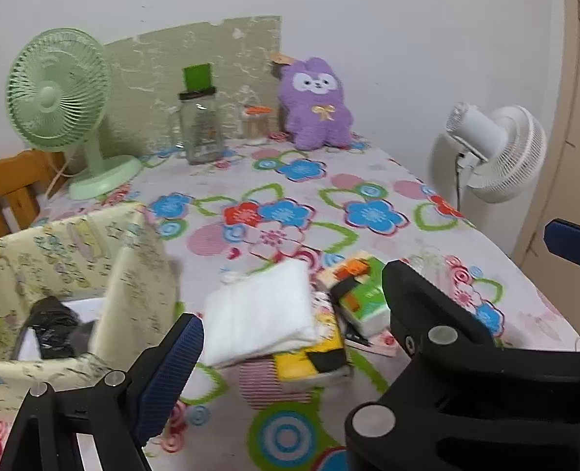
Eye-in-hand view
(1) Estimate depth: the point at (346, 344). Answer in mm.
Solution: It's about 217mm away.
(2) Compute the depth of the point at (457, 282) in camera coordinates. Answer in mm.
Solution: It's 260mm away.
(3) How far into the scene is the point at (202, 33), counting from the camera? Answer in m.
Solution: Somewhere near 0.516m.
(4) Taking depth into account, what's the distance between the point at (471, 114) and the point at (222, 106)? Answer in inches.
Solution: My estimate is 22.8in.
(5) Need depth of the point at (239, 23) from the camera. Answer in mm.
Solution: 520mm or so.
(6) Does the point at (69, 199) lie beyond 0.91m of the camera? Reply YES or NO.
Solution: NO
